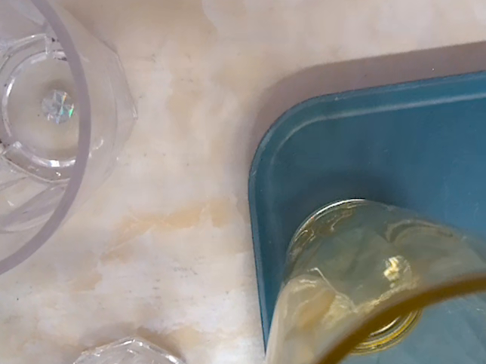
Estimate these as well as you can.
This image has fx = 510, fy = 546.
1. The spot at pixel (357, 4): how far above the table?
approx. 0.0 in
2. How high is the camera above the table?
approx. 8.4 in
